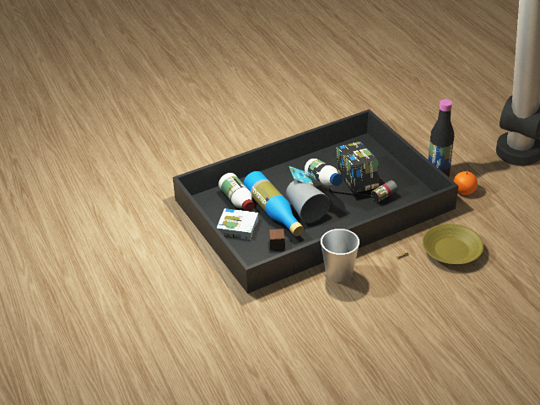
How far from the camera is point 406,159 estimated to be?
2.539 metres

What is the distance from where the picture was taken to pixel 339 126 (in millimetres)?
2612

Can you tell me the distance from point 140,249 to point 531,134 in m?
1.053

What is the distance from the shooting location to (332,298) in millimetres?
2184

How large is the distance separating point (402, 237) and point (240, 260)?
42.5cm

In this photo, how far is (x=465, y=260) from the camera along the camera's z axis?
7.403 ft

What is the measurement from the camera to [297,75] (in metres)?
2.933

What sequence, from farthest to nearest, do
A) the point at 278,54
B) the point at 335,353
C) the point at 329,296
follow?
the point at 278,54, the point at 329,296, the point at 335,353

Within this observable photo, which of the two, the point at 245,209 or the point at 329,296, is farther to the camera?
the point at 245,209

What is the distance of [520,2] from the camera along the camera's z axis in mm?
2233

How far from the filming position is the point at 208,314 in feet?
7.069

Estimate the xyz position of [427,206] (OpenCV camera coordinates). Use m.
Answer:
(0.389, 0.009, 2.356)

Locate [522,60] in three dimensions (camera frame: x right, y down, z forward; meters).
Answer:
(0.620, -0.349, 2.337)

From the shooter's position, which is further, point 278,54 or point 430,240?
point 278,54

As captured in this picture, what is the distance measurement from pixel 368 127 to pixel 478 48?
604 mm

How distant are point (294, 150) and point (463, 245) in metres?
0.544

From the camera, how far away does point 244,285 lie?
2.204m
